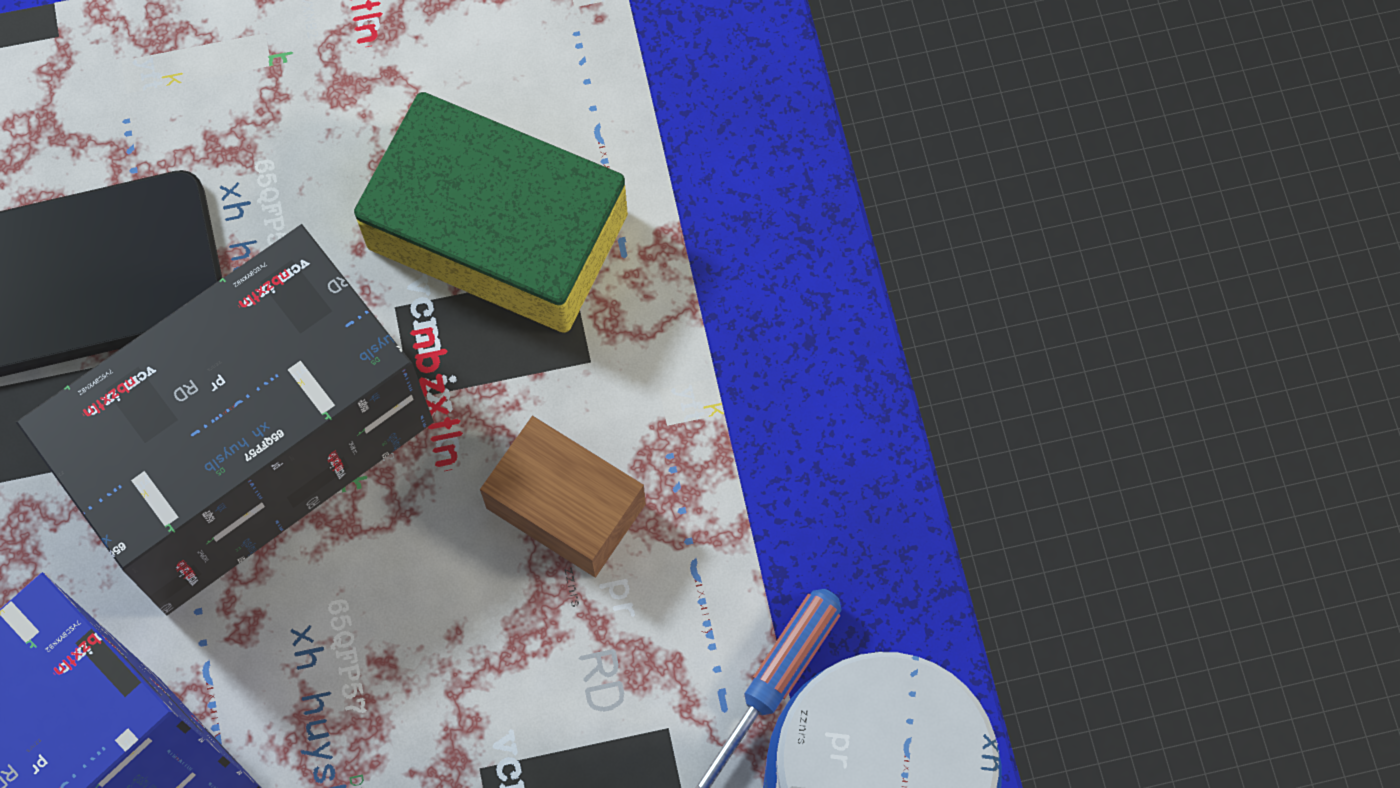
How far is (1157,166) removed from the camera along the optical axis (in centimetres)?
191.6

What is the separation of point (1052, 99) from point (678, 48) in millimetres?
1020

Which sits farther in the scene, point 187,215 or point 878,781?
point 187,215

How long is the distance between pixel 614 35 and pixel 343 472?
22.5 centimetres

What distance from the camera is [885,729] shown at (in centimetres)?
72.4

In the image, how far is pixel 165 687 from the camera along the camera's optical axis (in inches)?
33.35

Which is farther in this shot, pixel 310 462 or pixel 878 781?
pixel 310 462

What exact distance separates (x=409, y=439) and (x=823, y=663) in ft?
0.615

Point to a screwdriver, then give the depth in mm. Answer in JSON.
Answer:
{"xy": [781, 669], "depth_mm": 867}

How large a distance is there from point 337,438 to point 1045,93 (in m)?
1.195

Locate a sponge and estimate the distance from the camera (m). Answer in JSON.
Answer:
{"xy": [492, 211], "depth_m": 0.904}

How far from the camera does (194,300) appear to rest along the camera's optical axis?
0.855 meters

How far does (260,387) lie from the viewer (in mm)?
844

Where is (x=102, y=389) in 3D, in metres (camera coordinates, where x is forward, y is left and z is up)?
(0.844, 0.222, 0.002)

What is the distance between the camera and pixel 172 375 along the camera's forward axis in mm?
846

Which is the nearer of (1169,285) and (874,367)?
(874,367)

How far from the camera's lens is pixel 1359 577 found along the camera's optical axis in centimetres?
179.9

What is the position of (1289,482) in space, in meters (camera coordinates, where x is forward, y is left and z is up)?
(1.825, -0.473, -0.071)

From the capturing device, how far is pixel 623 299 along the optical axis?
93.2cm
